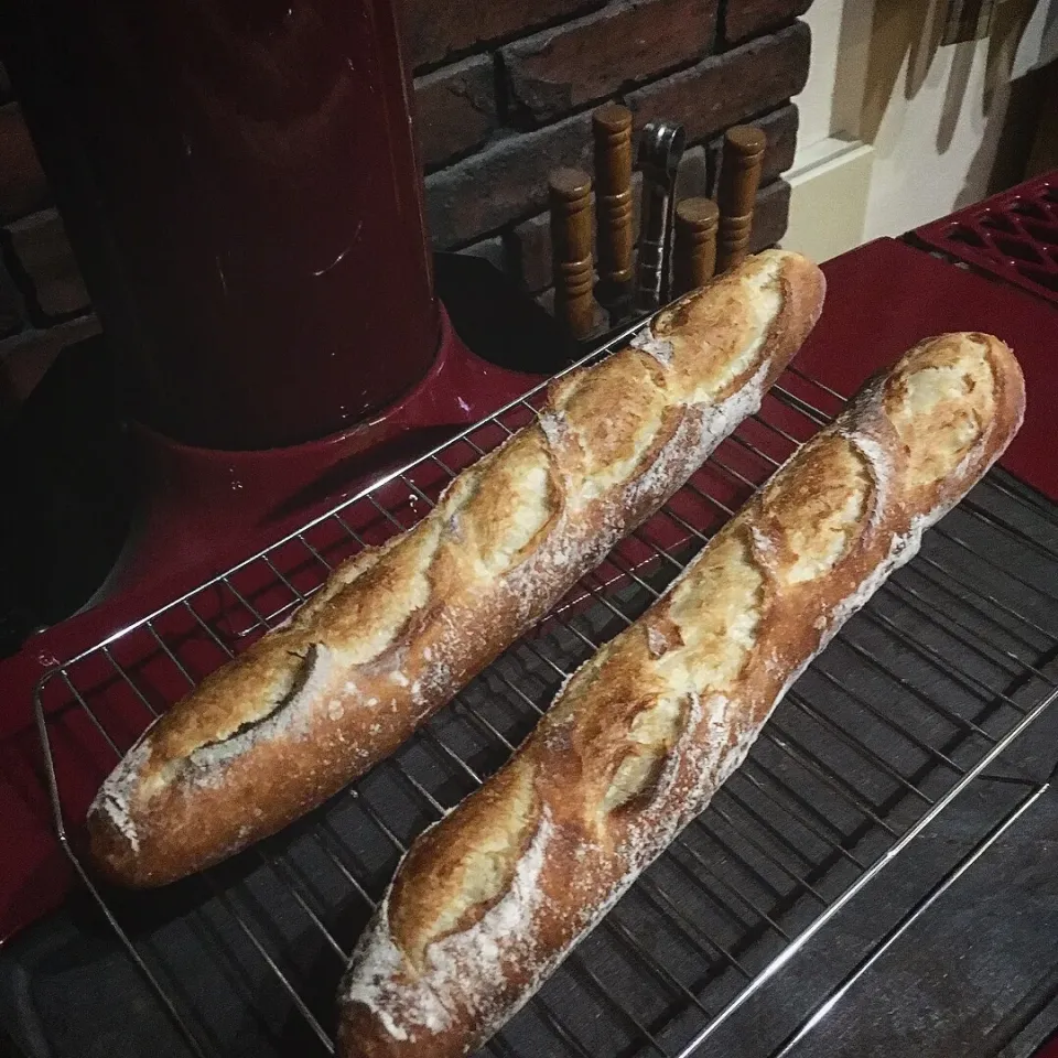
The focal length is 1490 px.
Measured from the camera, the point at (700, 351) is 60.1cm away.
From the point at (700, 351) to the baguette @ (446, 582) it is 14.8cm.
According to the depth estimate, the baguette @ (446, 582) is 53.8cm from the camera.
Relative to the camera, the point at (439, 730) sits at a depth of 55.1cm.
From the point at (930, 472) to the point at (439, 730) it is 21.0cm.
